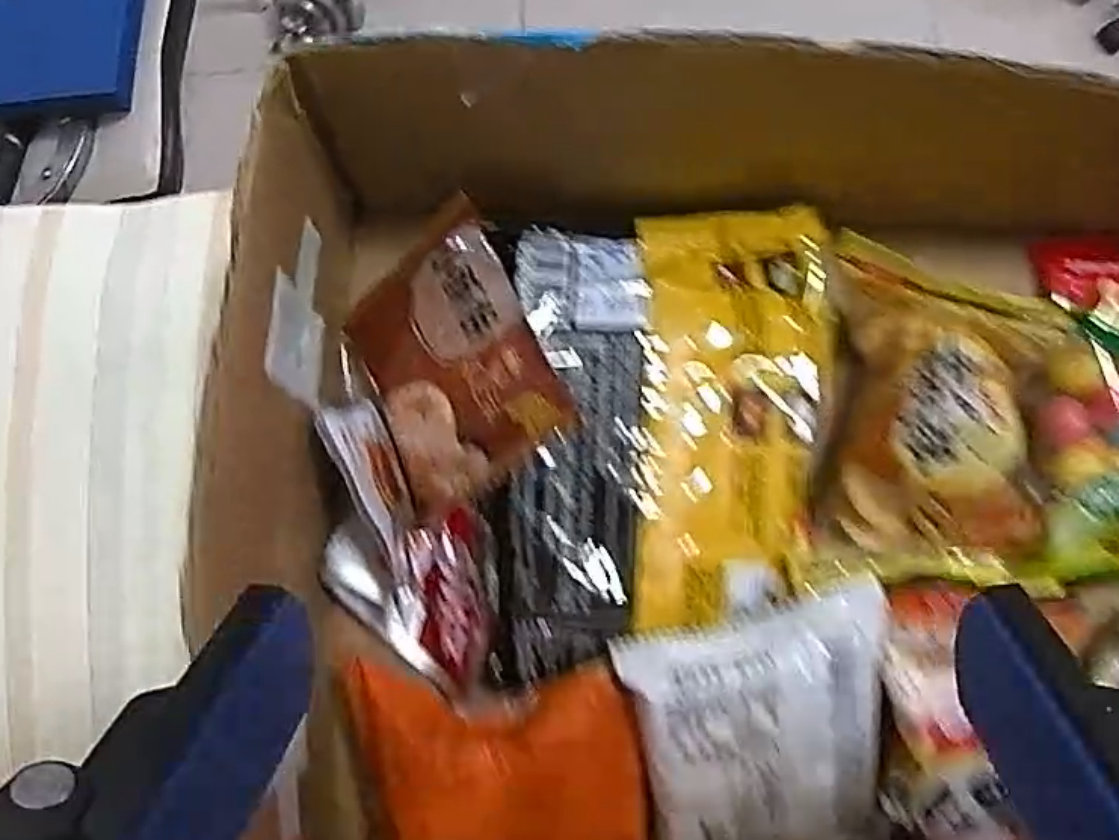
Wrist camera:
If the left half of the photo were blacked out, could you still see the yellow bag seen at x=730, y=429? yes
Does the yellow bag seen at x=730, y=429 lie within pixel columns width / 2 to width? yes
